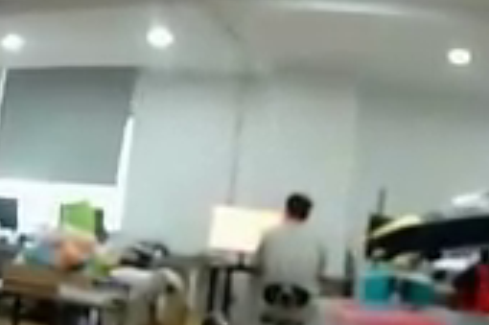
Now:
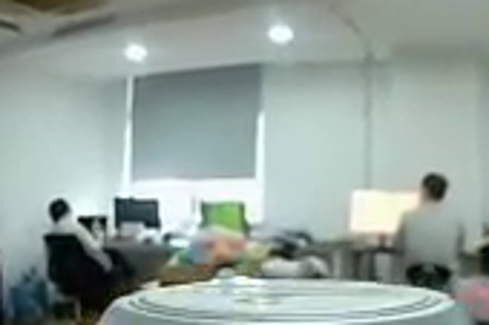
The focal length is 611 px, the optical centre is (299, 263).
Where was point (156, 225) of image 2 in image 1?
[12, 226]
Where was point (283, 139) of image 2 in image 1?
[149, 147]
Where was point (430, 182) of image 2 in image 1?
[294, 203]
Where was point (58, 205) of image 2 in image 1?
out of view
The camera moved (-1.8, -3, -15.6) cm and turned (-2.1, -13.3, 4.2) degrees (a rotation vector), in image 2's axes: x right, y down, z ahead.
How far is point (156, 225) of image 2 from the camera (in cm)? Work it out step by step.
In image 1: (12, 226)
Lens distortion: too large to triangulate
Depth: about 544.8 cm
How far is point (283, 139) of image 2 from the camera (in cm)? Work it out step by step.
In image 1: (149, 147)
Lens distortion: too large to triangulate
Depth: about 510.1 cm
